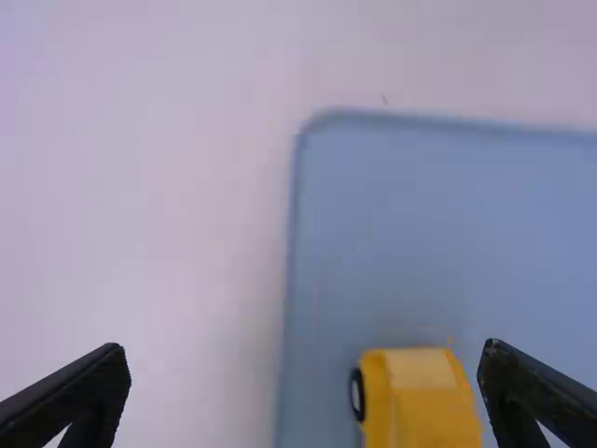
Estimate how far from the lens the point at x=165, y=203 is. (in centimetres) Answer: 23.6 centimetres
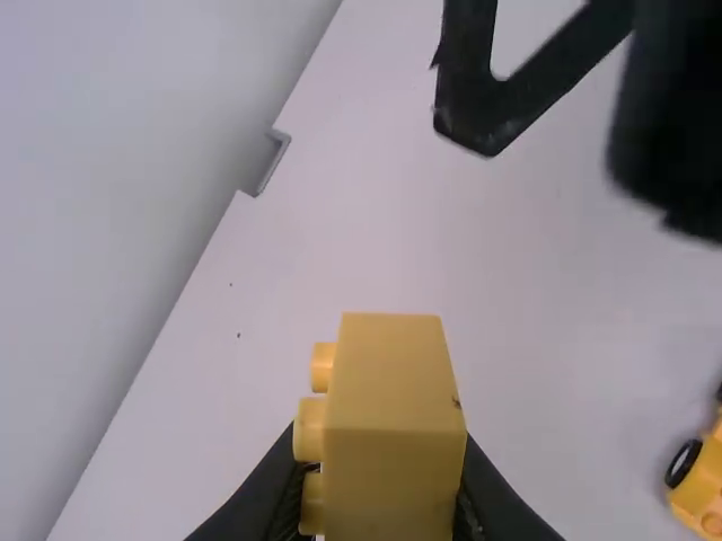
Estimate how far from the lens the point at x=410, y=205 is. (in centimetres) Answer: 32.8 centimetres
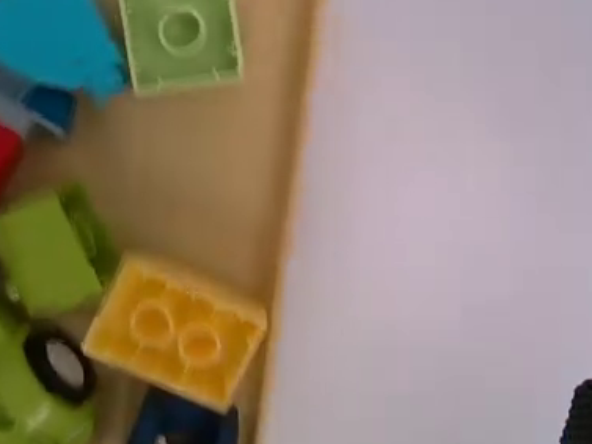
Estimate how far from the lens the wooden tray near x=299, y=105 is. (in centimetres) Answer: 19.9 centimetres
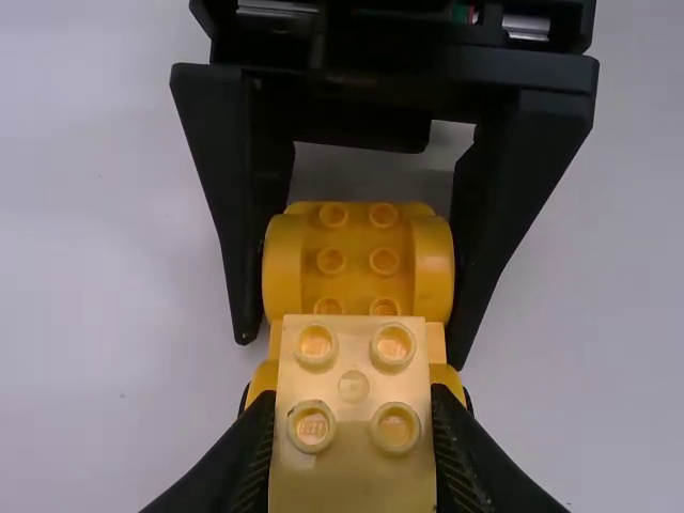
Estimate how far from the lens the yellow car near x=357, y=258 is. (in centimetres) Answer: 13.0 centimetres
